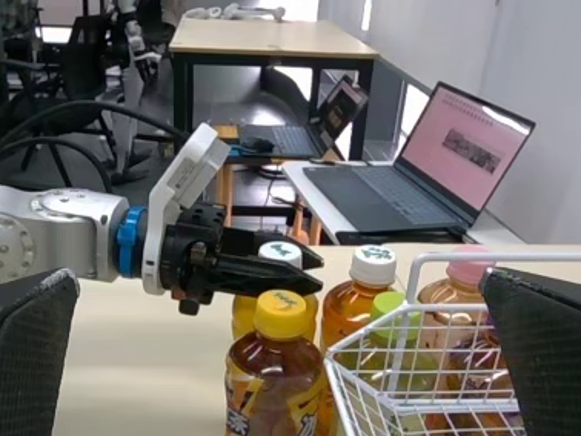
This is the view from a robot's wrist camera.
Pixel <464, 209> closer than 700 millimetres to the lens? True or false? False.
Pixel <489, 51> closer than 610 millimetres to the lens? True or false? False.
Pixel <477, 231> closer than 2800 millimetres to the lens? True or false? True.
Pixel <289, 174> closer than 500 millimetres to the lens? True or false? False.
